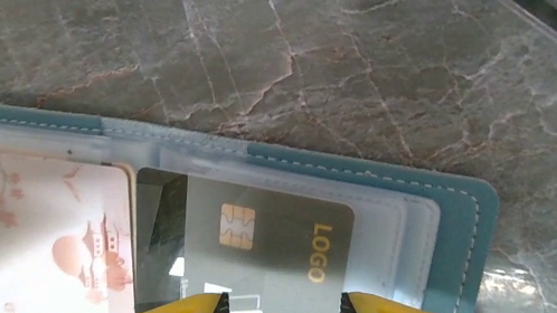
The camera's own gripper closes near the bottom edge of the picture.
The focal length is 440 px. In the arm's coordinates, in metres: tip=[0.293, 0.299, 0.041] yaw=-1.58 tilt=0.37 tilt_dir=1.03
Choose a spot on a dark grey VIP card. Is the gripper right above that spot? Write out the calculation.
Dark grey VIP card: at (279, 240)
Where the gripper would land: (302, 278)
Gap right in the picture ≈ -0.006 m
Gap up in the picture ≈ 0.009 m
Picture right, in the arm's axes = (cos(yaw), sin(yaw)) = (cos(-1.58), sin(-1.58)) = (-0.009, -1.000)
Picture up, in the arm's axes = (-sin(yaw), cos(yaw)) = (1.000, -0.009)
Move = gap right × picture right + gap up × picture up = -0.006 × (-0.009, -1.000) + 0.009 × (1.000, -0.009) = (0.009, 0.006) m
Target = tip + move = (0.293, 0.299) + (0.009, 0.006) = (0.302, 0.305) m
Length of the move = √(0.009² + 0.006²) = 0.011 m
Lined up (within 0.02 m)? 0.011 < 0.02, so yes
